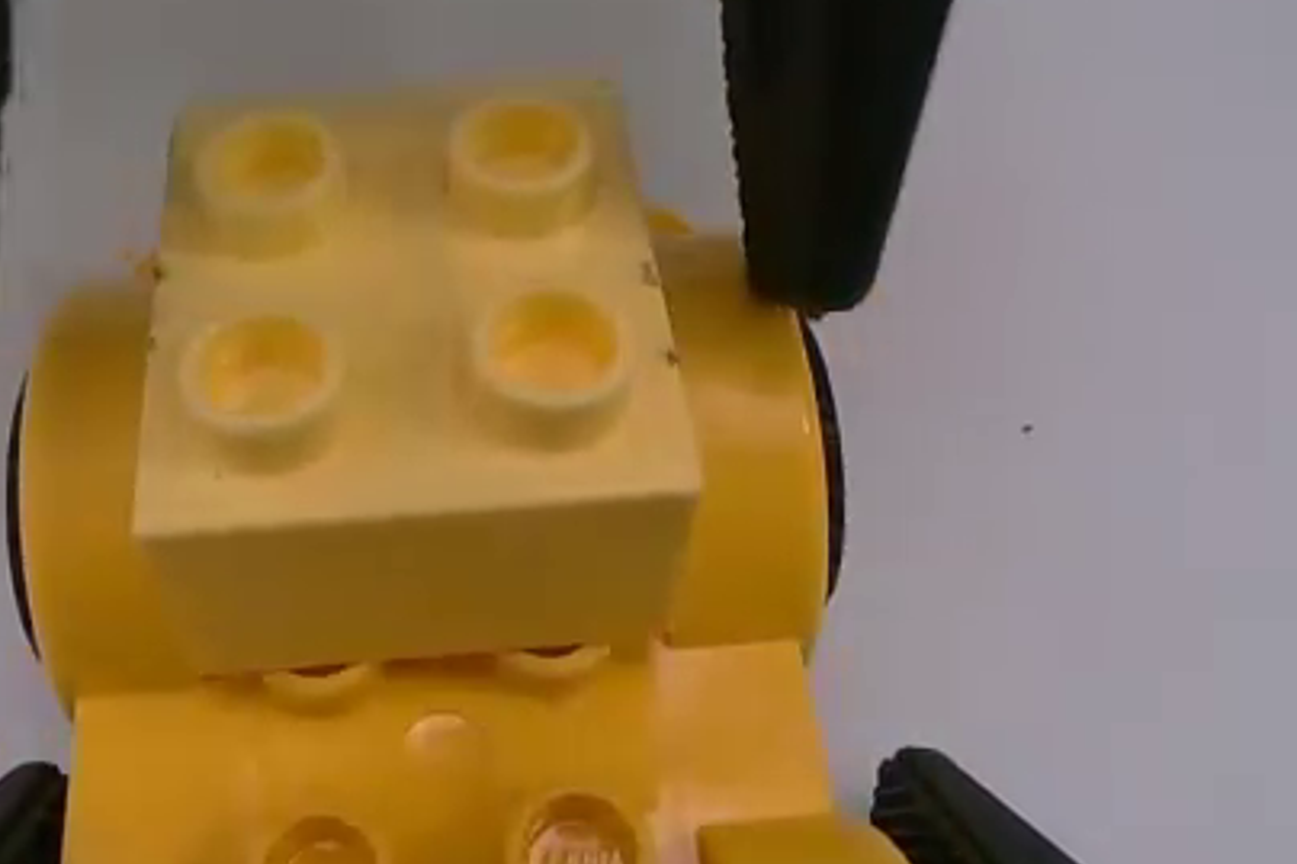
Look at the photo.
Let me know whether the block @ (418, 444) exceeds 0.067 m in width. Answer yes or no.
no

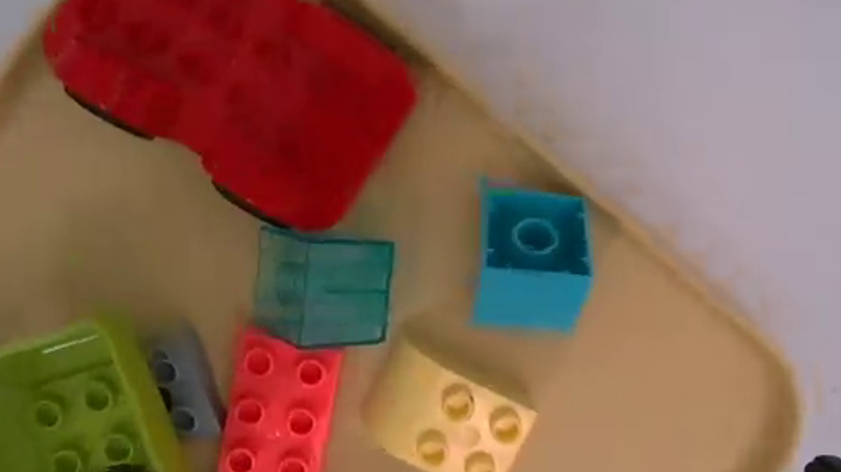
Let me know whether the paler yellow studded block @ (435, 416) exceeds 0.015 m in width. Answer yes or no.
yes

